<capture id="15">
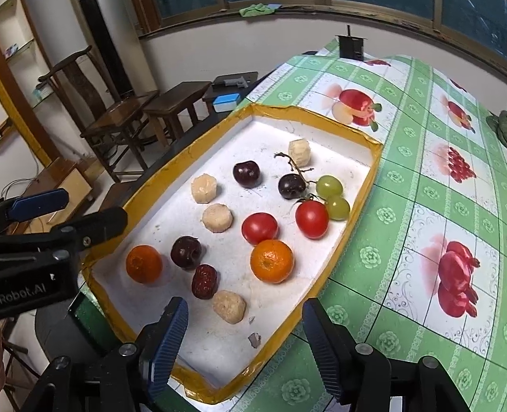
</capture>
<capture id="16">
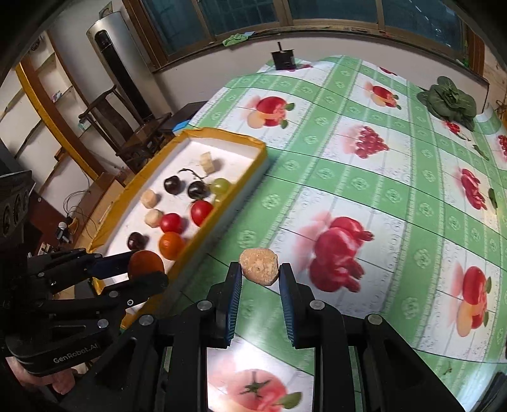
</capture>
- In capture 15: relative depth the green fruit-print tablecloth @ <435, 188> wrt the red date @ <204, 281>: 5.7 cm
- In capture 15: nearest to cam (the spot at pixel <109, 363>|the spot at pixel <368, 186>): the spot at pixel <109, 363>
